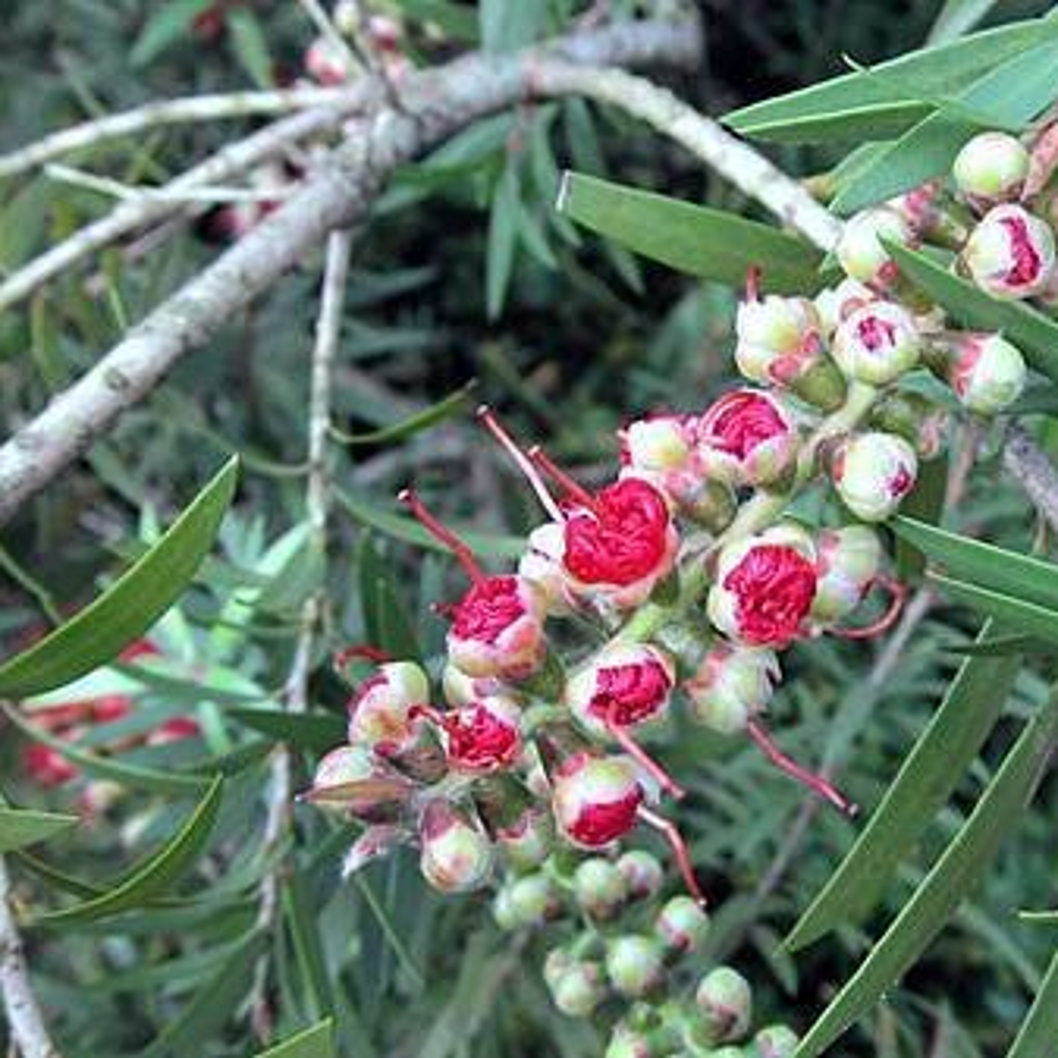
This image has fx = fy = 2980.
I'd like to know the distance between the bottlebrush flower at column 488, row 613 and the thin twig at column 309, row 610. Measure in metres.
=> 0.185
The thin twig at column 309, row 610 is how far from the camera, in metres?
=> 0.554
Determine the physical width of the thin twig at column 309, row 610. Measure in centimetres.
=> 0.4
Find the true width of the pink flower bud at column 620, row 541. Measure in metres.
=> 0.015
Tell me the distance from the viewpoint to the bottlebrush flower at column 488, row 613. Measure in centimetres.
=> 37.6
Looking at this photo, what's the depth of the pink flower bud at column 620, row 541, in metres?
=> 0.368
